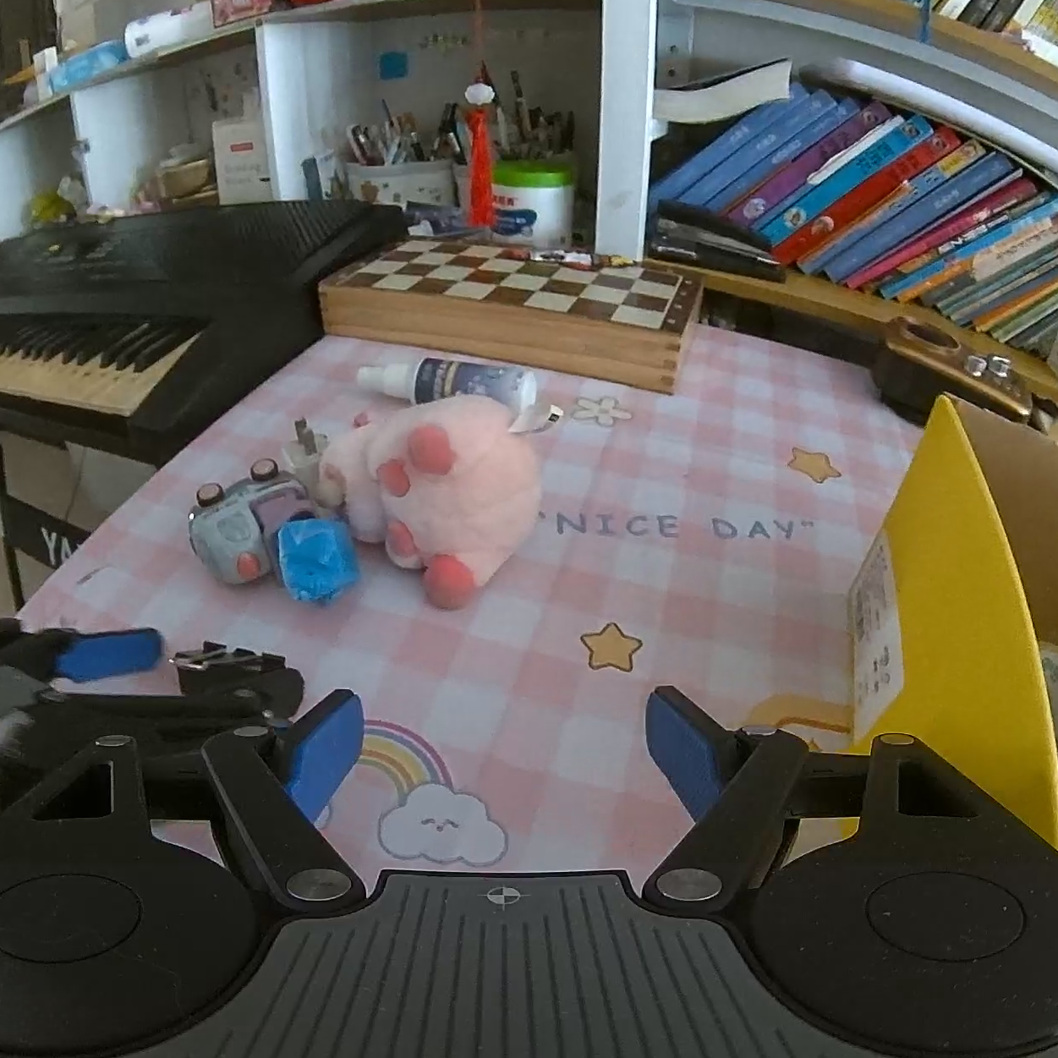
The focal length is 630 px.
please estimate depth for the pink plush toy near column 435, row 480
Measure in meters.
Around 0.251 meters.

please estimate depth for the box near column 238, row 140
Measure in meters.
Around 0.629 meters.

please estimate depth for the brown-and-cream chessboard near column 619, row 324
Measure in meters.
Around 0.396 meters.

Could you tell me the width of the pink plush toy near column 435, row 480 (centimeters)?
8.7 centimeters, roughly.

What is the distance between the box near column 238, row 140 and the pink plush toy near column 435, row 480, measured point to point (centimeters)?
Roughly 69.6 centimeters in a straight line.

